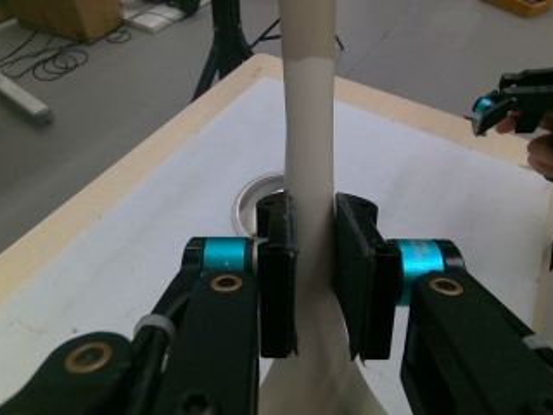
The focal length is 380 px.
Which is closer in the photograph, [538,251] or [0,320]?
[0,320]

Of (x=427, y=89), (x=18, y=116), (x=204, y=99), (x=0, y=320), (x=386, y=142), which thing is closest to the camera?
(x=0, y=320)

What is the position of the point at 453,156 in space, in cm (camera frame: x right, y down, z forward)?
(27.1, -7.8, 57.2)

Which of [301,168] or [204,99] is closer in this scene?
[301,168]

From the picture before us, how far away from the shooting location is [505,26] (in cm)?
222.5

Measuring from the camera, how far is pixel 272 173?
0.527 m

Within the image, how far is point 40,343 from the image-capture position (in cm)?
37.6

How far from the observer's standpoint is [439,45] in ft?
6.743

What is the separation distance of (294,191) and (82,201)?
0.478m

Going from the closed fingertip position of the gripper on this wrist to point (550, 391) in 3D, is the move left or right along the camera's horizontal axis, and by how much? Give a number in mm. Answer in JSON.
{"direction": "right", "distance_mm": 24}

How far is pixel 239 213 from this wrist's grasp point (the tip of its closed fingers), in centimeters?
37.4

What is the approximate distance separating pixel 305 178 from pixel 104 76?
1996 mm

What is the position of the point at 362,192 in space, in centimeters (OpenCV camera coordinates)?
(11.8, -2.0, 51.8)

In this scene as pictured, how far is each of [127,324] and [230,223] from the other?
6.52 inches

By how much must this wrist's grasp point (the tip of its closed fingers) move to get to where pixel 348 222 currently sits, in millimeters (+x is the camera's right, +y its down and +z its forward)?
(8, -4, -22)

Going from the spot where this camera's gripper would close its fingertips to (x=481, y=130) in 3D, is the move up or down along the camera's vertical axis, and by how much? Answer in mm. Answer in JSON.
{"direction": "up", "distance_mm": 75}

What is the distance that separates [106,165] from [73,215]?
3.375ft

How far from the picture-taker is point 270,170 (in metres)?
0.542

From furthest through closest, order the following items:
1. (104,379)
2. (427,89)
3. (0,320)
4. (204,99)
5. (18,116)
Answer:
(427,89) → (18,116) → (204,99) → (0,320) → (104,379)

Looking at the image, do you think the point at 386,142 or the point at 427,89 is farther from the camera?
the point at 427,89

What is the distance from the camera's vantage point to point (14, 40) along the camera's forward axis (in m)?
2.015

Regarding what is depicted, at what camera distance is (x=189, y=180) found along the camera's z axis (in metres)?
0.524

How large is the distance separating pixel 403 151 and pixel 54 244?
1.636ft

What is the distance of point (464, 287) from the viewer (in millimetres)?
69

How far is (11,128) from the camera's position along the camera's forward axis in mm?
1558

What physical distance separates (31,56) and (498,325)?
2404mm

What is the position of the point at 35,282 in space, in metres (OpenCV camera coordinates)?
(-0.271, 0.084, 0.418)
